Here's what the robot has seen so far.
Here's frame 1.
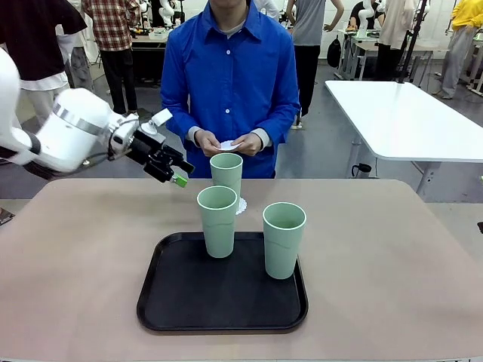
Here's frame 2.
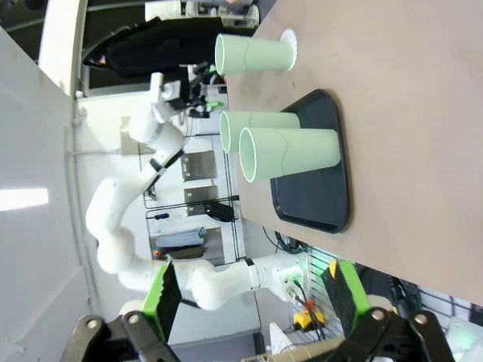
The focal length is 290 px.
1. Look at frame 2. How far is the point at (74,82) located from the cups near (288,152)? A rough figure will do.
Roughly 437 centimeters
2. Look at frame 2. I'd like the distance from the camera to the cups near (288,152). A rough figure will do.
Roughly 44 centimeters
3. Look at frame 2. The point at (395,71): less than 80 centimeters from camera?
Yes
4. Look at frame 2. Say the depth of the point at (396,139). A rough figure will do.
Roughly 35 centimeters
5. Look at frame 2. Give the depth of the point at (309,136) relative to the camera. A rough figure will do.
Roughly 46 centimeters
